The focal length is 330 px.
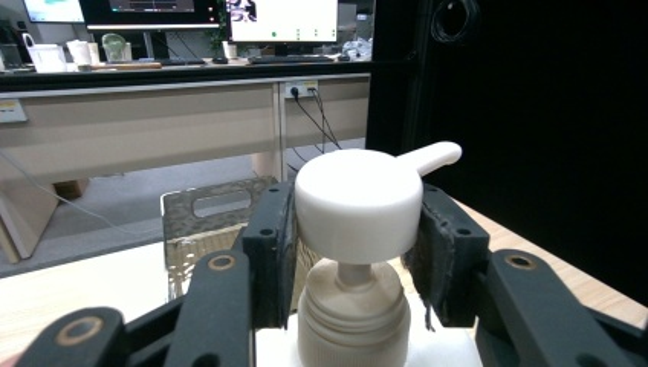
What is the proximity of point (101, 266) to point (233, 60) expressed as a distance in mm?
1505

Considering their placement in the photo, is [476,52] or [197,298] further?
[476,52]

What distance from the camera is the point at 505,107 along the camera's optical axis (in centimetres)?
112.1

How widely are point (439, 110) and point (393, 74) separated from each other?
0.241 meters

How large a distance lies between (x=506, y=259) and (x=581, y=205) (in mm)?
1166

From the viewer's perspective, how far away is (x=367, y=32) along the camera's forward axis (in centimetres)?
518.3

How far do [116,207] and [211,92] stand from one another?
3.035ft

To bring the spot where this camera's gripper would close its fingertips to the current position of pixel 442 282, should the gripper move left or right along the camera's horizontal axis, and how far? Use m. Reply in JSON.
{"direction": "right", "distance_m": 0.019}

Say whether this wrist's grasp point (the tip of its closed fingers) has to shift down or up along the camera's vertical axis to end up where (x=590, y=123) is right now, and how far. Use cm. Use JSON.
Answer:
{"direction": "up", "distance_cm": 17.7}

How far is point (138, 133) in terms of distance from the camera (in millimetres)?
1462

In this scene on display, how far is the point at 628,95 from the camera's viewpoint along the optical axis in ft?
2.731

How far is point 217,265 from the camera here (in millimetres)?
73

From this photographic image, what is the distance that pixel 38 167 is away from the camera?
1347 mm

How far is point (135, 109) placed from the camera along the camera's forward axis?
55.92 inches

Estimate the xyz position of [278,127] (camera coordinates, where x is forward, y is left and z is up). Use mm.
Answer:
(1682, 228, 284)

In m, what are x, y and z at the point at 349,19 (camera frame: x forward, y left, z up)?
(5.175, -0.395, 2.579)

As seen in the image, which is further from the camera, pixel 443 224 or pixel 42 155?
pixel 42 155

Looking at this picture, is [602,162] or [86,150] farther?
[86,150]

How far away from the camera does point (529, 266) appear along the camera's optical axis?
0.071 m

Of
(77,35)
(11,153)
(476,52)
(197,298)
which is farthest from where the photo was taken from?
(77,35)

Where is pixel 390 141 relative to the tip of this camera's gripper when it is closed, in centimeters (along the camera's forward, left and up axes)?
(136.7, -28.7, 19.7)

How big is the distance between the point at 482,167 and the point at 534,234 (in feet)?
0.960

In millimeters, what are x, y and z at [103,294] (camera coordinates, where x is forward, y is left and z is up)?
(379, 254, -127)

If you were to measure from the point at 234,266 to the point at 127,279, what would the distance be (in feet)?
1.344

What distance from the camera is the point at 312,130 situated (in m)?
1.795

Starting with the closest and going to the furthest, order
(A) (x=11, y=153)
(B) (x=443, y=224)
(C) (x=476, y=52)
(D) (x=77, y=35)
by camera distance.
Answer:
(B) (x=443, y=224), (C) (x=476, y=52), (A) (x=11, y=153), (D) (x=77, y=35)

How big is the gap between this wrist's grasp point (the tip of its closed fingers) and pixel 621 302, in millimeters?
438
